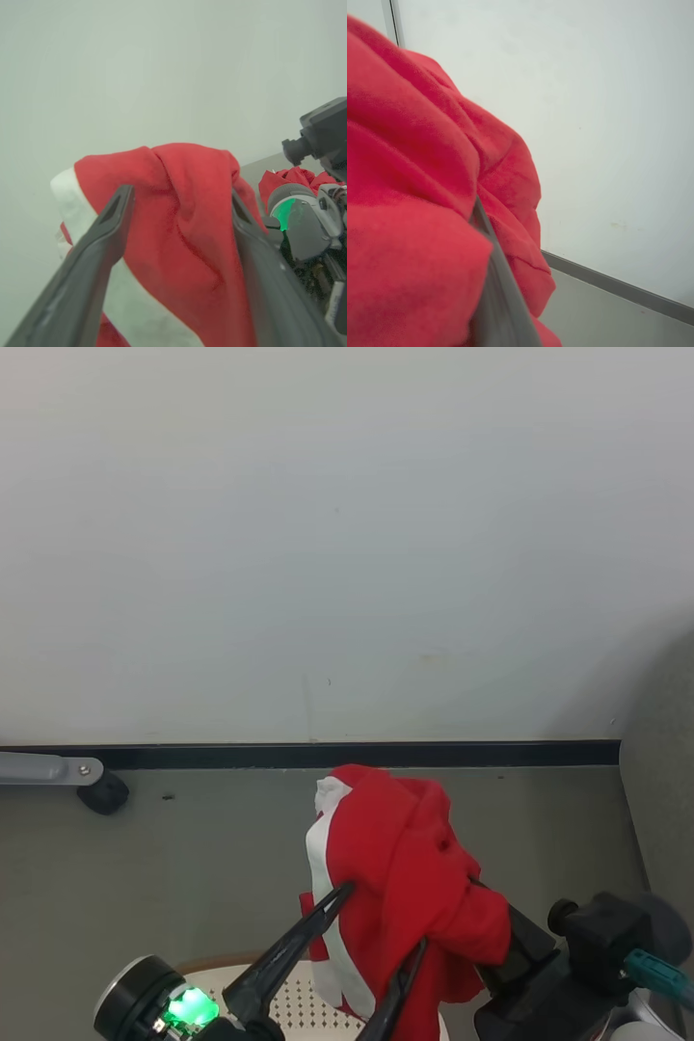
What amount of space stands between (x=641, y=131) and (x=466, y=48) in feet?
1.450

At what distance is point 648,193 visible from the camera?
535 mm

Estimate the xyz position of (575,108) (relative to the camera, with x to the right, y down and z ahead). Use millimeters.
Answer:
(111, -136, 539)

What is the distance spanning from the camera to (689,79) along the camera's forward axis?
0.439 meters

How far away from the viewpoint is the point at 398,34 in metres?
0.653

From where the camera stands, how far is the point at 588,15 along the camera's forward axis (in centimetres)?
46.5

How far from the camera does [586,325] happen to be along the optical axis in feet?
1.943

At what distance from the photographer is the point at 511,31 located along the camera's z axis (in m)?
0.535

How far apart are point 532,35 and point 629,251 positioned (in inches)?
20.90

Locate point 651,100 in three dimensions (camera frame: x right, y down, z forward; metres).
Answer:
(0.226, -0.127, 0.474)

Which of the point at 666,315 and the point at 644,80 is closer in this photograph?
the point at 644,80

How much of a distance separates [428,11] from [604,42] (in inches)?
17.92

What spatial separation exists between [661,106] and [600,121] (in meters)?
0.100

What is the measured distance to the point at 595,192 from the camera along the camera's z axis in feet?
1.927

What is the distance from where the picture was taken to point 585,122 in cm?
53.9

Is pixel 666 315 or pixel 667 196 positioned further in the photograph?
pixel 666 315

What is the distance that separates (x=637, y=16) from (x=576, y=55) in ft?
0.354

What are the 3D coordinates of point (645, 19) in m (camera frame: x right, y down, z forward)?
(0.197, -0.248, 0.434)

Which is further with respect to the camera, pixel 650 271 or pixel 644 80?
pixel 650 271

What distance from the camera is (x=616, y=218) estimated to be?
23.15 inches
